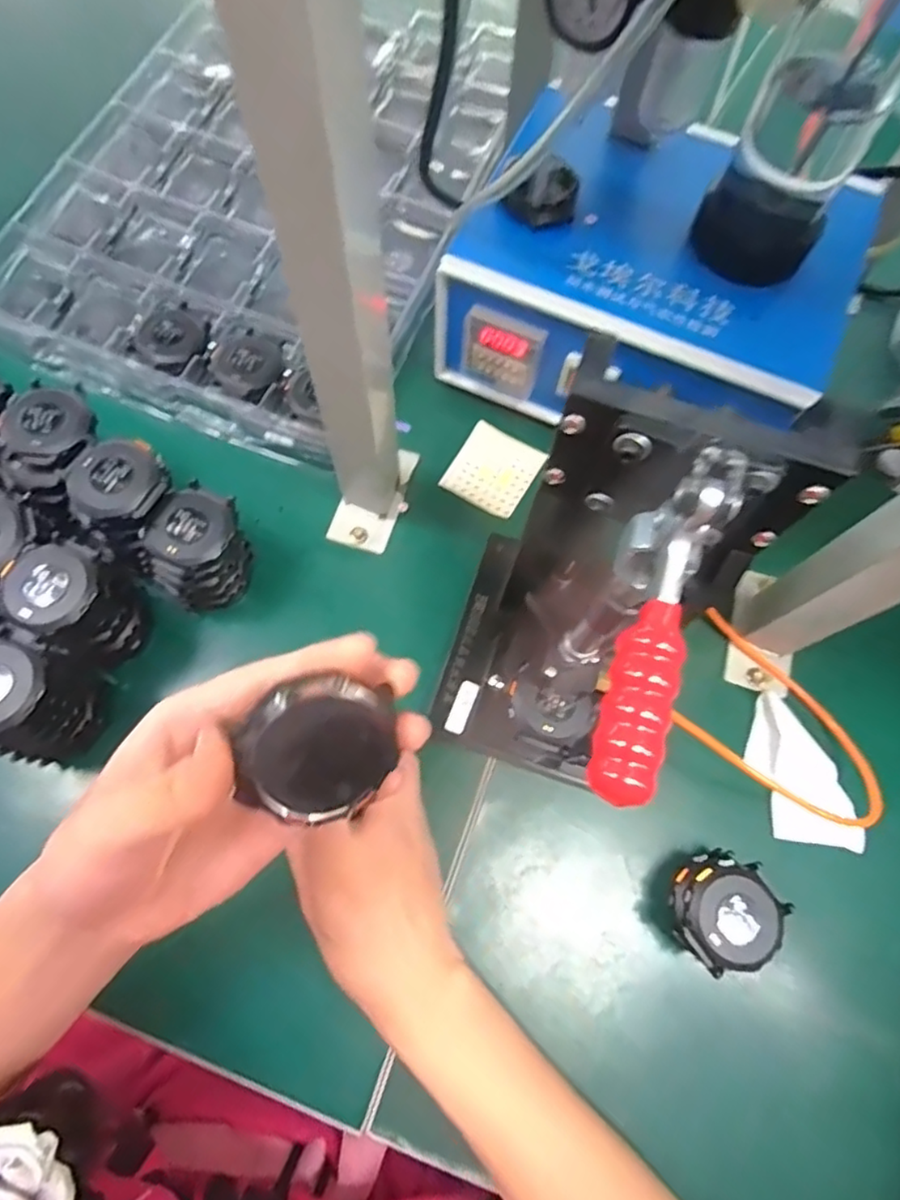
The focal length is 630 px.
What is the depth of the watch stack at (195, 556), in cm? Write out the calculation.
Edges: (195, 486), (195, 612)
True span ≈ 7.6 cm
Span in pixels = 612 − 486 = 126 px
Distance from the camera = focal length × true span / span in pixels = 630 × 7.6 / 126 = 38.0 cm
